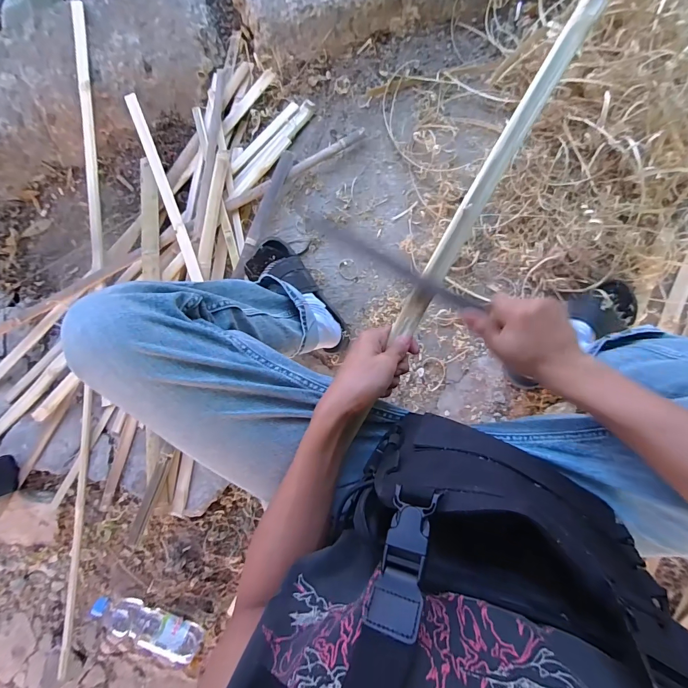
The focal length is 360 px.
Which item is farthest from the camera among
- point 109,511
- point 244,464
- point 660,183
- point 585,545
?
point 109,511

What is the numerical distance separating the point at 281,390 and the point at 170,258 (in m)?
0.569

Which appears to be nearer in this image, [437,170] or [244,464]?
[244,464]

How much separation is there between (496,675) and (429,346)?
60.7 cm

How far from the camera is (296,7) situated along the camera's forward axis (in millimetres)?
772

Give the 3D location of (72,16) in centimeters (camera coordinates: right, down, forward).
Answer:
(-60.0, -72.4, 79.4)

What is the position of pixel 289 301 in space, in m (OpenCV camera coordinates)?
(-0.097, -0.076, 0.642)

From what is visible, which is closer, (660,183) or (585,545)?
(585,545)

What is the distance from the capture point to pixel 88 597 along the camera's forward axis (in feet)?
2.656

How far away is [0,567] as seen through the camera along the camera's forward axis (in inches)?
32.51

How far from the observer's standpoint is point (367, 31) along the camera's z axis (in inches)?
31.51

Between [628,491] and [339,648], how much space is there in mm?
322

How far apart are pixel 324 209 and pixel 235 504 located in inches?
27.17

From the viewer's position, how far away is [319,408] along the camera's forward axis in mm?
377

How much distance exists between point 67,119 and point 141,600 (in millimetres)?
1111

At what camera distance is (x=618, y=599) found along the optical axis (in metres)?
0.235

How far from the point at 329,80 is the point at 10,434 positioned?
42.10 inches

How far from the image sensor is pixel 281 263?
72.3 centimetres

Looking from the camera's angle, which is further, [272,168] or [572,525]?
[272,168]

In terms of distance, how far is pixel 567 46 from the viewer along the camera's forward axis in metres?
0.399

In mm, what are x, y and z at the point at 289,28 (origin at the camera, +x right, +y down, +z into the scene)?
(-119, -691, 789)

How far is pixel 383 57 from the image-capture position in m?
0.818

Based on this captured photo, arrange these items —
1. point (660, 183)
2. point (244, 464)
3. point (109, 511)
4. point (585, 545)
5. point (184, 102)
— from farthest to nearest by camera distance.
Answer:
point (184, 102) > point (109, 511) > point (660, 183) > point (244, 464) > point (585, 545)
